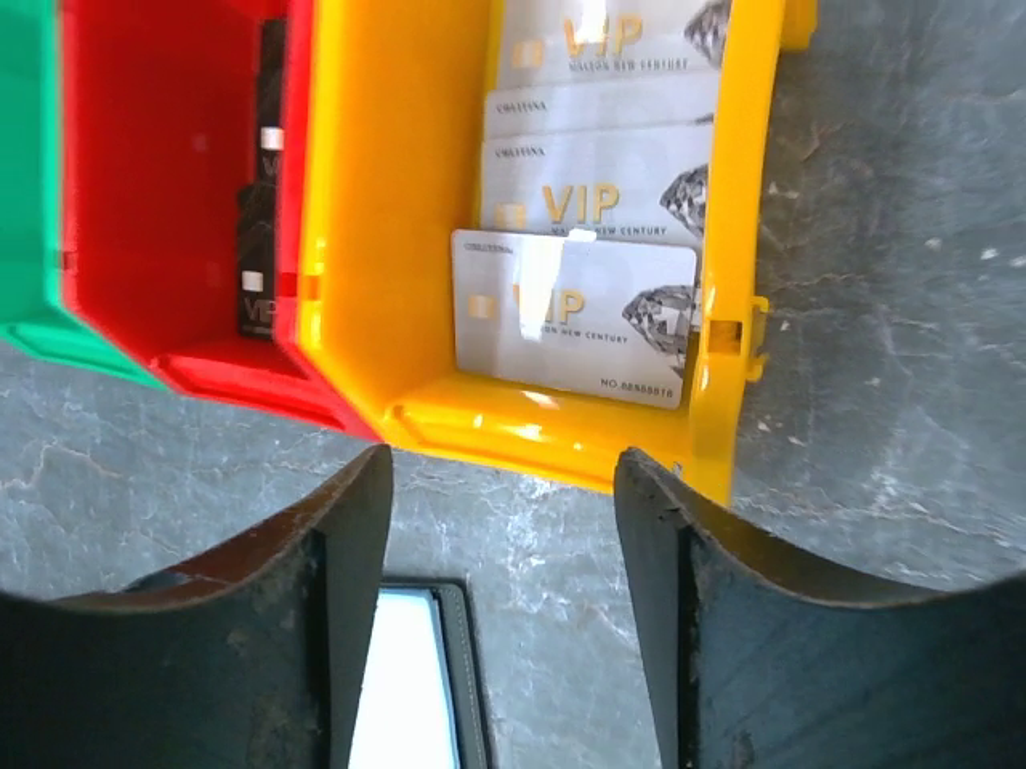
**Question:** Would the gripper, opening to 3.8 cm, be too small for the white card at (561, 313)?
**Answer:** Yes

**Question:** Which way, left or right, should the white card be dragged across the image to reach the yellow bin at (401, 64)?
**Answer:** Left

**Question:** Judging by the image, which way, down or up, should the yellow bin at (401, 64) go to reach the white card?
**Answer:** Down

